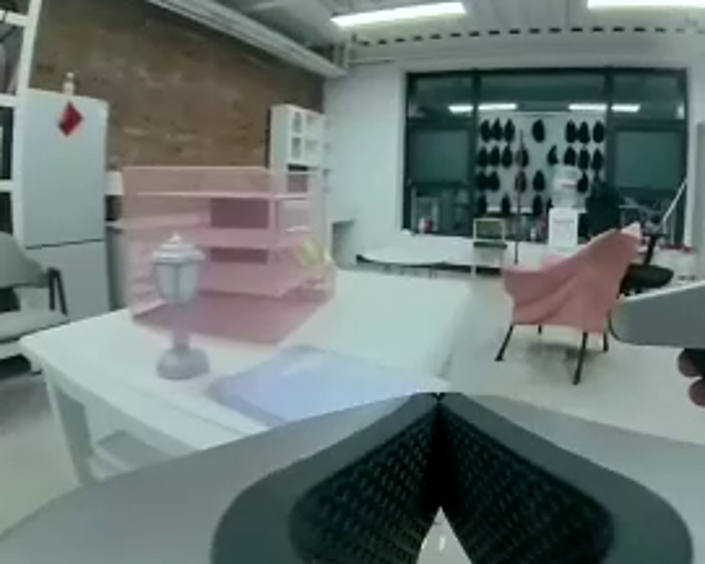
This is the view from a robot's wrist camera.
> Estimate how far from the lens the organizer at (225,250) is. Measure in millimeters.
652
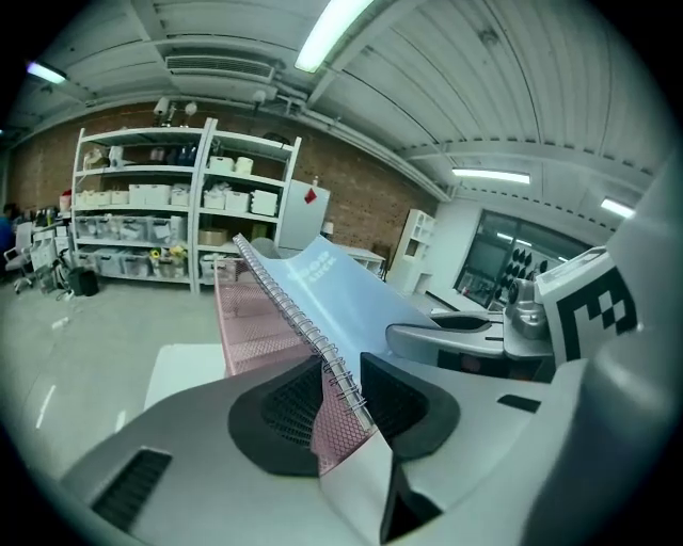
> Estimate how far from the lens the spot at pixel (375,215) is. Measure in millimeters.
3110
